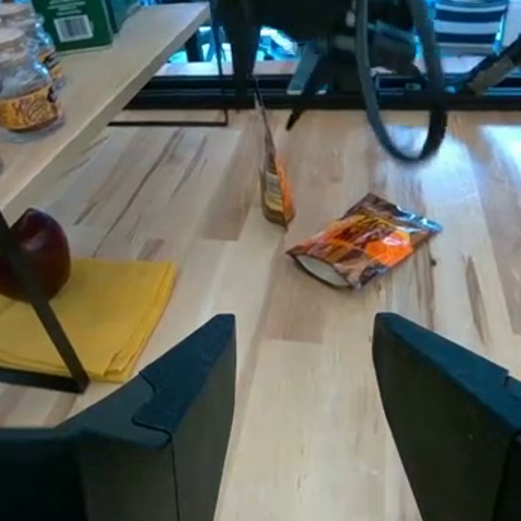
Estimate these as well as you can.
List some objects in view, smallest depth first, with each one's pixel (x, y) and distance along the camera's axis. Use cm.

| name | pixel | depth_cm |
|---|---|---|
| orange snack bag | [375, 235] | 41.4 |
| orange snack bag | [277, 205] | 45.4 |

